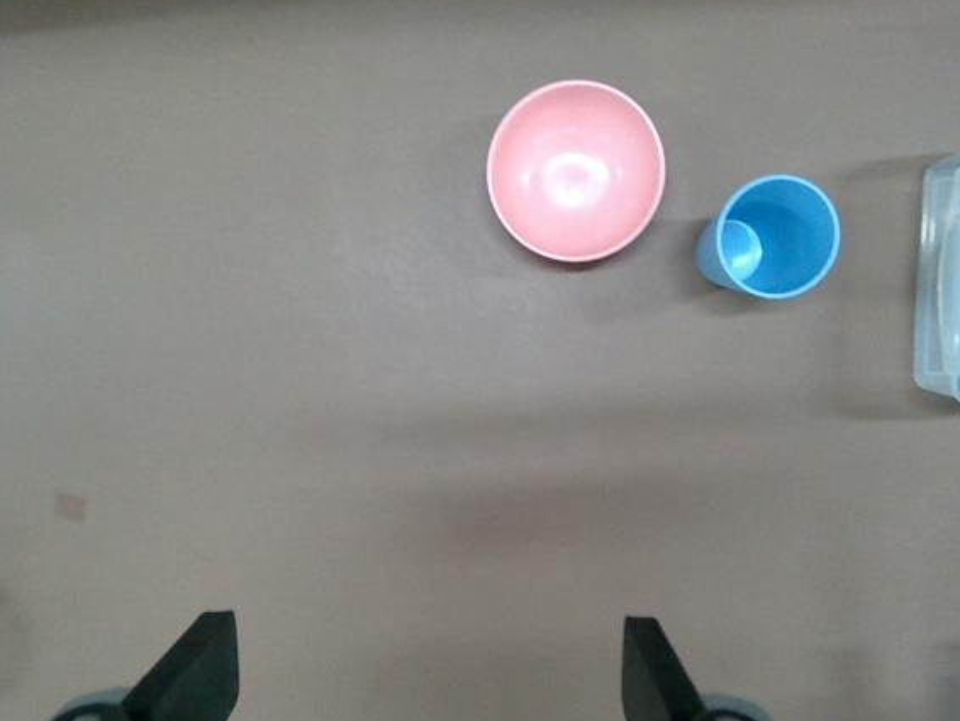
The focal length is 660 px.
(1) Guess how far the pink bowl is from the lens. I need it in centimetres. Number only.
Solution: 54.0
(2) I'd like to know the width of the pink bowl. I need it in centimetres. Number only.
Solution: 13.6
